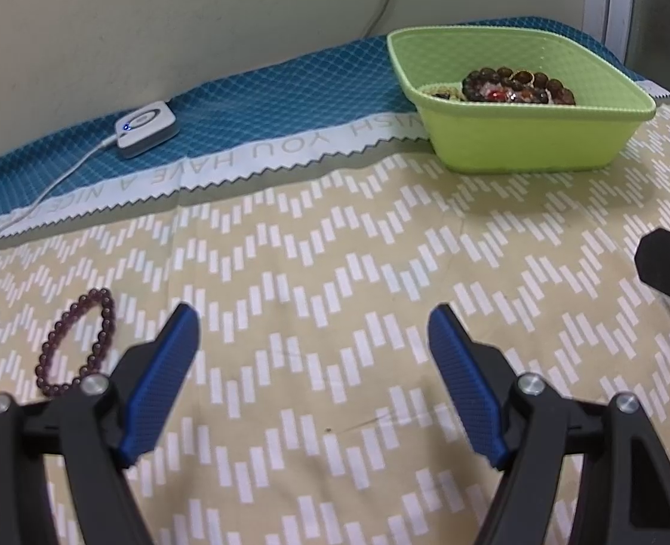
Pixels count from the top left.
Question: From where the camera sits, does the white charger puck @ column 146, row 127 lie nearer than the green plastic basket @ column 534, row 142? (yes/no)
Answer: no

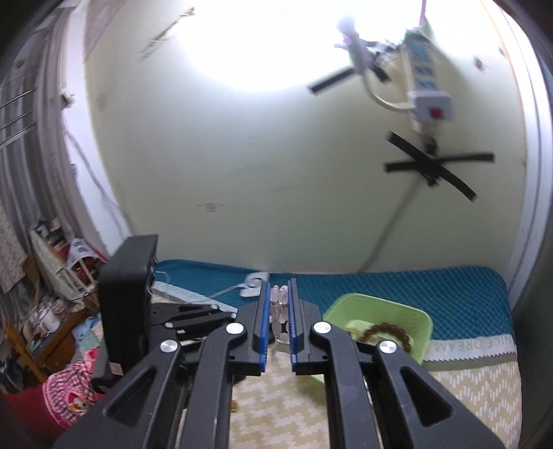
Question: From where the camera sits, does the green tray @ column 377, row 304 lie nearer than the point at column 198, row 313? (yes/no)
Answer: no

